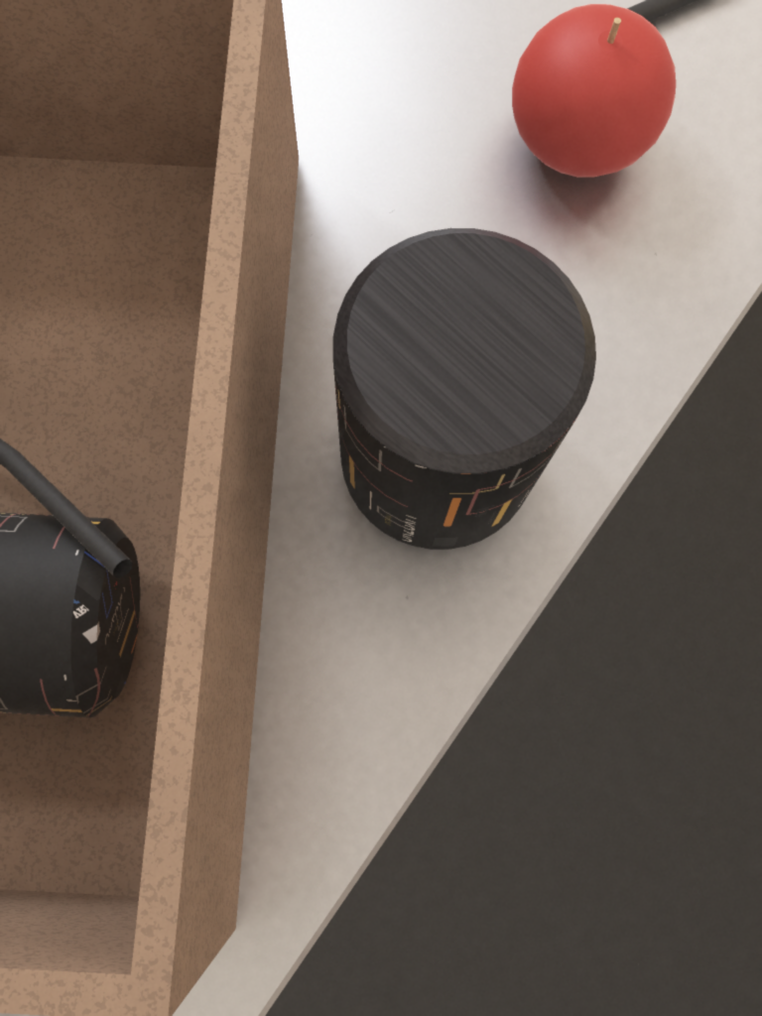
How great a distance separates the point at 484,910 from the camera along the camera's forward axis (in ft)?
3.690

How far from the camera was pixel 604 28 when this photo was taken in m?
0.358

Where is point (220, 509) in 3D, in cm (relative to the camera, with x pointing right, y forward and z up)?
(-4.2, 25.4, 0.0)

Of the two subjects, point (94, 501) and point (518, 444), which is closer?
point (518, 444)

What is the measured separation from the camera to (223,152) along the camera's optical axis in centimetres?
27.2

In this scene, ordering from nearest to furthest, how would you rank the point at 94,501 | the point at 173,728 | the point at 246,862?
the point at 173,728
the point at 246,862
the point at 94,501

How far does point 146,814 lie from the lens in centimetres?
34.0

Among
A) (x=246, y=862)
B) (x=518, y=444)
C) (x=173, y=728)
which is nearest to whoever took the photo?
(x=173, y=728)

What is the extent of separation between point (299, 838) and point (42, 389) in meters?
0.194

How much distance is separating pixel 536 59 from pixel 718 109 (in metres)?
0.100

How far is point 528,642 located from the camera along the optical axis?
120.1 cm

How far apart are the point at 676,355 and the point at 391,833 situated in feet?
2.888

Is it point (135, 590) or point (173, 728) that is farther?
point (135, 590)

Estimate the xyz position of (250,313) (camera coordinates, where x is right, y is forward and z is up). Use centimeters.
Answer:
(-3.9, 28.9, 5.8)

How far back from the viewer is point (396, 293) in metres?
0.273

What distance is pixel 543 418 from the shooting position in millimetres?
265

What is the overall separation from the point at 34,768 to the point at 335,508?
0.142 m

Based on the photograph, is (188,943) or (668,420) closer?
(188,943)

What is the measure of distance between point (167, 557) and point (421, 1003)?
3.022 ft

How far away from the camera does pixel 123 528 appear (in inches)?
14.37

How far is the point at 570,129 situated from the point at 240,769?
0.852 feet

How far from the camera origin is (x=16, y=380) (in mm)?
379

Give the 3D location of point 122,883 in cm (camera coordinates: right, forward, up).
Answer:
(-8.8, 33.5, -12.8)
